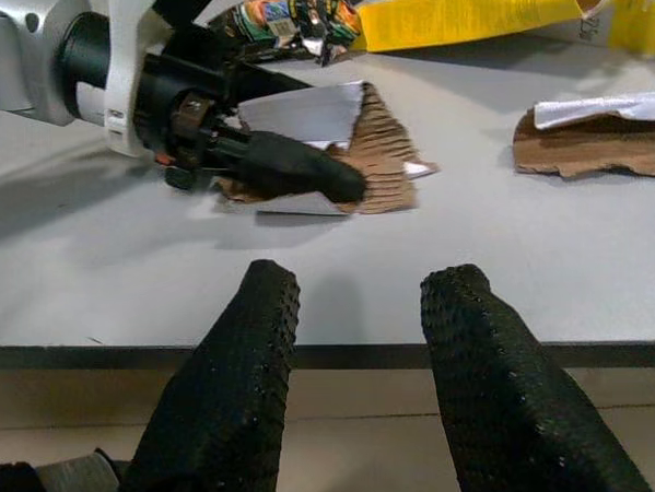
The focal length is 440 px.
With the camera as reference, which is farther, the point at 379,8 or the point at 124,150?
the point at 379,8

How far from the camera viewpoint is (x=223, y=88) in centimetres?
19.5

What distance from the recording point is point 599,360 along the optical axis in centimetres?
15.1

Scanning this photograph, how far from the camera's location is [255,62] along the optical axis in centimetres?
34.5

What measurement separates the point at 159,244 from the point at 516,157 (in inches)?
7.03

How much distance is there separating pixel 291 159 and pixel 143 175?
0.356 ft

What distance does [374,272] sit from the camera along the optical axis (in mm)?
181

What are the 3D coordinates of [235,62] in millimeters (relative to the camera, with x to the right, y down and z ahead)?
(-45, -89, 216)

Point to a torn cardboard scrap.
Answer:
(361, 151)

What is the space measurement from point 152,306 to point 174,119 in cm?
8.0

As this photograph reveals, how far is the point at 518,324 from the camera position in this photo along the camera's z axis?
0.07 metres

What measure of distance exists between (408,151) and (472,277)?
14.7 cm

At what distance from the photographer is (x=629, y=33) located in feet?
0.91

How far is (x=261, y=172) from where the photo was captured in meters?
0.20

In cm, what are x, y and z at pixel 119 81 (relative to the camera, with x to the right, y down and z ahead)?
(-8.6, -6.8, 18.5)

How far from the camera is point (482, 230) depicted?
190 mm

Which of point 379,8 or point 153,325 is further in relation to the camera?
point 379,8

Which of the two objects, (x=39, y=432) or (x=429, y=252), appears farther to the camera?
(x=39, y=432)
